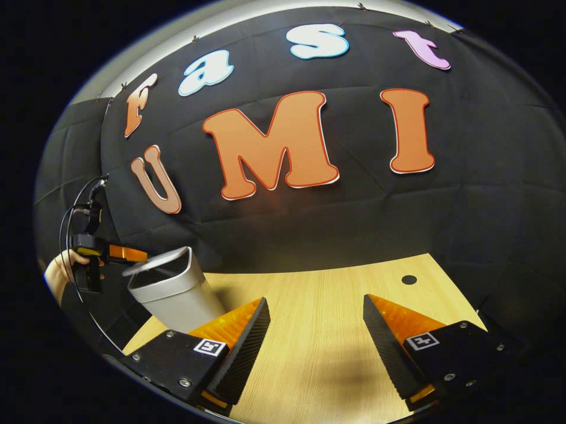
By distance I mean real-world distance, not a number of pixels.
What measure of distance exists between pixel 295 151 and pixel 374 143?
23.8 centimetres

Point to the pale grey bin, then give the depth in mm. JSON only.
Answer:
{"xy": [174, 291], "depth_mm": 380}

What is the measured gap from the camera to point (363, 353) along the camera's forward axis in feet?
1.061

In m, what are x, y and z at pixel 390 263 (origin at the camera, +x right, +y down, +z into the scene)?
(0.429, 0.239, 0.658)

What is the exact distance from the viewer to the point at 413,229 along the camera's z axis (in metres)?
0.580

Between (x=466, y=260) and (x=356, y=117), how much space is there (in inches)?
35.33

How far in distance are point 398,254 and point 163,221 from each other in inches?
40.49

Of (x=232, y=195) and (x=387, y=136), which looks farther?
(x=232, y=195)

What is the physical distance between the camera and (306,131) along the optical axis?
1.632ft

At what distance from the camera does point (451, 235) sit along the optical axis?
0.553 m

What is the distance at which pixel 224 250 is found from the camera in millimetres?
760

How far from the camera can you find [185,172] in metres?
0.633

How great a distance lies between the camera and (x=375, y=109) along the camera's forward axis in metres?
0.442

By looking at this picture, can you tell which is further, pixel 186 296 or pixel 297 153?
pixel 297 153

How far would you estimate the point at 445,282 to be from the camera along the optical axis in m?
0.441

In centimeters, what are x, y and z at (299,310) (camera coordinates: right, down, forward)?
(4.4, 36.9, 55.5)

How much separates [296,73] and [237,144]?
0.316 metres

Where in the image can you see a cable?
(67, 217)

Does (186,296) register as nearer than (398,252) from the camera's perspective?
Yes
